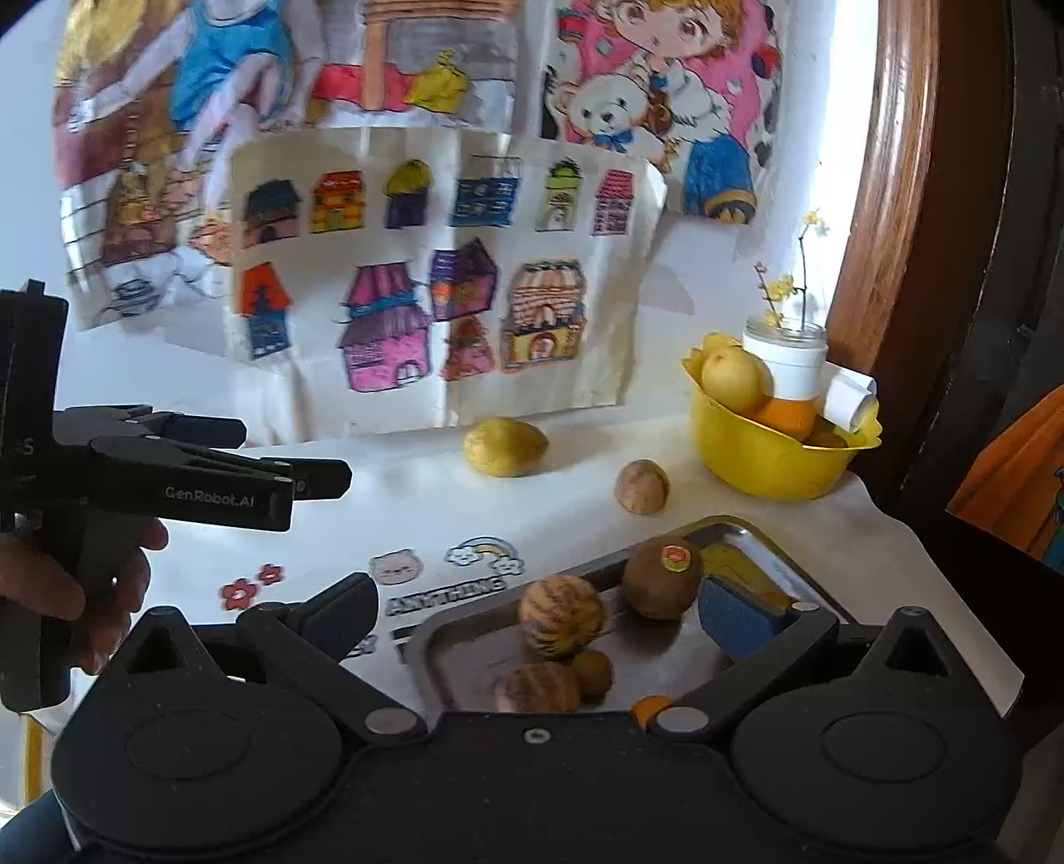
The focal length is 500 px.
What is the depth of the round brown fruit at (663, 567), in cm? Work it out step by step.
Actual size ≈ 5.8 cm
Opposite edges: (649, 618), (673, 537)
Apparent size = sqrt((673 - 649)^2 + (618 - 537)^2) = 84 px
Distance = focal length * actual size / apparent size = 500 * 5.8 / 84 = 34.5 cm
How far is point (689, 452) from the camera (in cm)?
50.9
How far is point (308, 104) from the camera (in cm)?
26.1
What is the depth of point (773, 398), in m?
0.41
